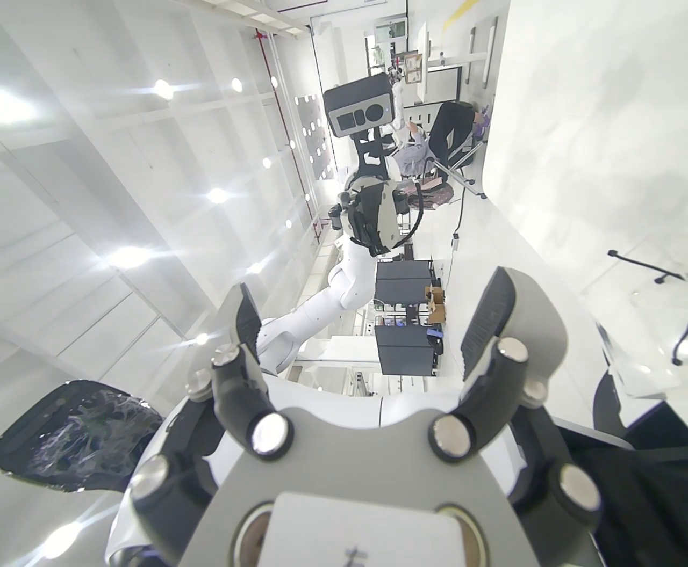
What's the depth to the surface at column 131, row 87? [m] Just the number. 3.66
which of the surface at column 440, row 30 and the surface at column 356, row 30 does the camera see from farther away surface at column 356, row 30
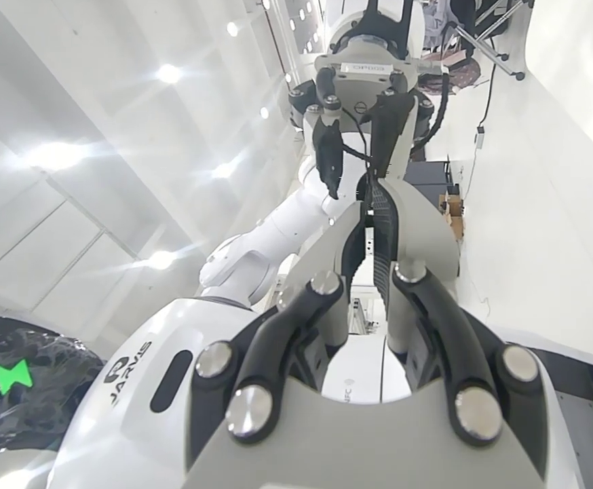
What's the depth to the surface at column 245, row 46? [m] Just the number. 5.69
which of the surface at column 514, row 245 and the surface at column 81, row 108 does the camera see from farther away surface at column 81, row 108
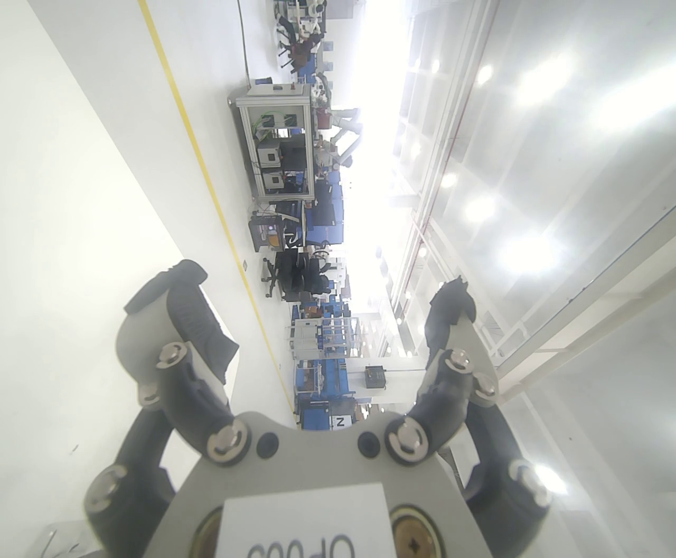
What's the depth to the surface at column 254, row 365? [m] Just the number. 3.20
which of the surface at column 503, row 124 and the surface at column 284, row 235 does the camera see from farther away surface at column 503, row 124
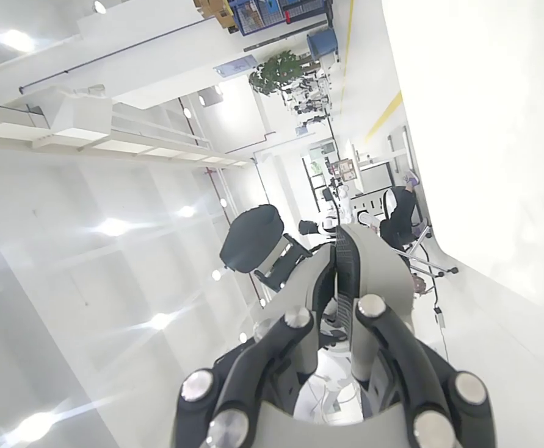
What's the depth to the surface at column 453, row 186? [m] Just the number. 0.43
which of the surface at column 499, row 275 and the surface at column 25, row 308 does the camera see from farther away surface at column 25, row 308
